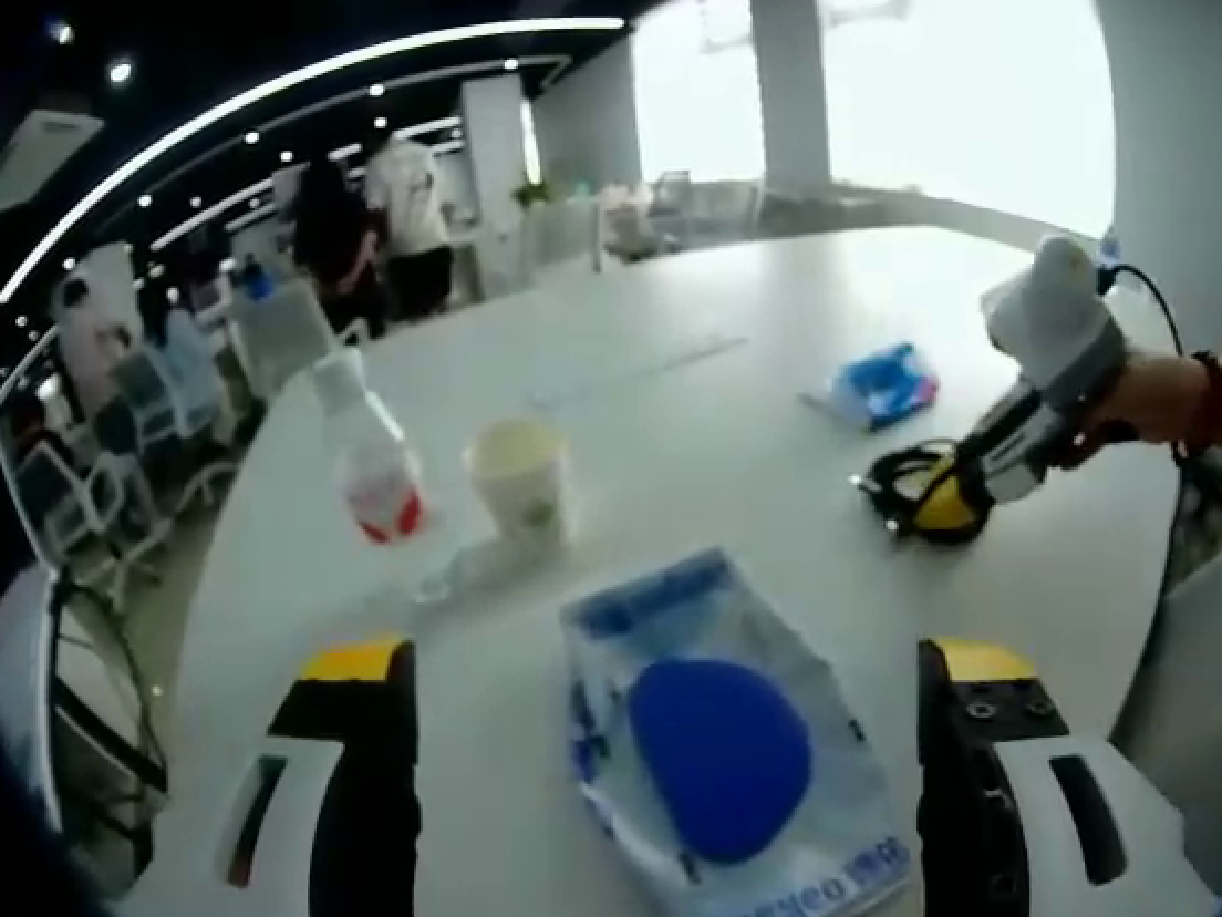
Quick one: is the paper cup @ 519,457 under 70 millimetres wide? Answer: Yes.
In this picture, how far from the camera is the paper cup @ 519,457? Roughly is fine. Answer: 309 millimetres.
